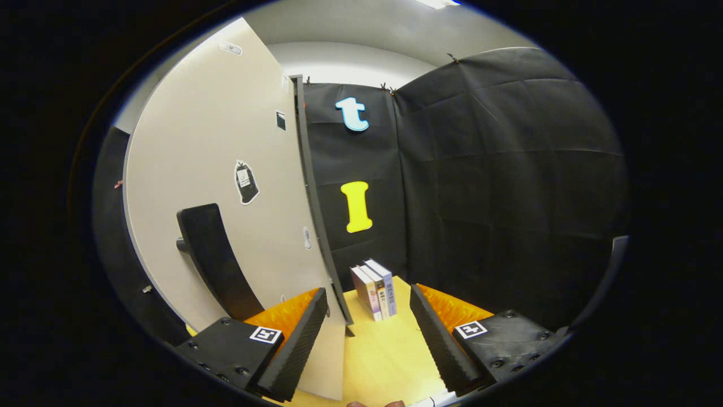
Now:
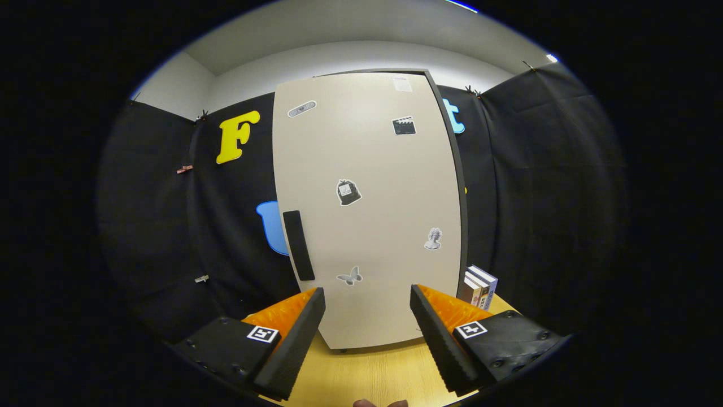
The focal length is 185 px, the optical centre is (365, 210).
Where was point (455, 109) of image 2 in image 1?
[361, 107]
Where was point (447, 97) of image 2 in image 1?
[355, 96]
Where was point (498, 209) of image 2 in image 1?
[405, 202]
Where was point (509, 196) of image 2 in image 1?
[416, 189]
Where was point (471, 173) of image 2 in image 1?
[373, 169]
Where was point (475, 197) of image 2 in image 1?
[378, 192]
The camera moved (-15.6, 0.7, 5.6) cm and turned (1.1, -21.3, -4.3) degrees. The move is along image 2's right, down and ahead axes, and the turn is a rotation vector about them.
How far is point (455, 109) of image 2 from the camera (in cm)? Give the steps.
Same point in image 1: (361, 107)
Lens distortion: too large to triangulate
Depth by eye ≈ 85.3 cm
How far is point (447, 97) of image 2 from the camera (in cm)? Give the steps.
Same point in image 1: (355, 96)
Lens distortion: too large to triangulate
Depth by eye ≈ 84.8 cm
